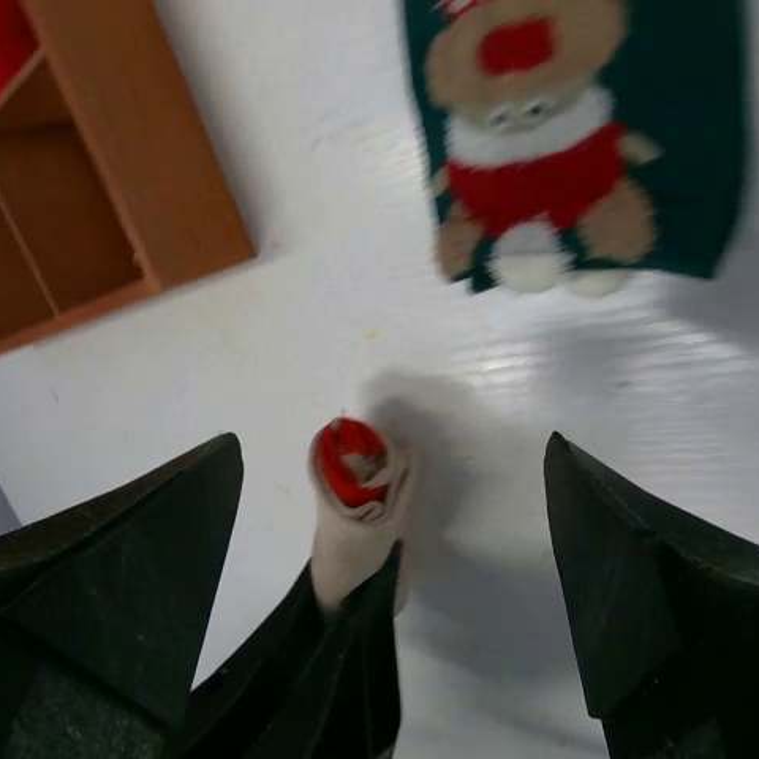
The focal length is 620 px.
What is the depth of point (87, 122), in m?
0.212
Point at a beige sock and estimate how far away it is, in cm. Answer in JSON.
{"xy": [351, 514], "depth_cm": 21.7}
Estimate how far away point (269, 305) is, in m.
0.271
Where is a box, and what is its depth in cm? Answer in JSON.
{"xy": [193, 190], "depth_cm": 24.1}
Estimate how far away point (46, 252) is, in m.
0.278
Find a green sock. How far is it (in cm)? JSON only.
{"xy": [687, 141], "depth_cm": 14.7}
